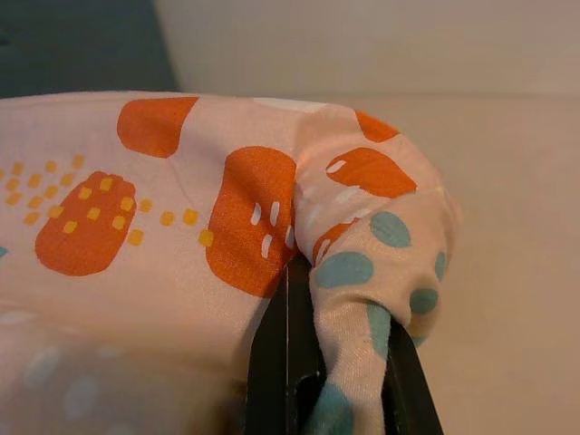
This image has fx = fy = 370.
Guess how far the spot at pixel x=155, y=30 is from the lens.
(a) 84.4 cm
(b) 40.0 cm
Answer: a
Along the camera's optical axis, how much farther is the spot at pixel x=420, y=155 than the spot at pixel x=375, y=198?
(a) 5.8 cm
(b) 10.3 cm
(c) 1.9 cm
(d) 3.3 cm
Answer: d
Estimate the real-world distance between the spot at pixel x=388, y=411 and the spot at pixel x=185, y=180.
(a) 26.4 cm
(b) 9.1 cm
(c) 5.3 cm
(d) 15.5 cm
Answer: b
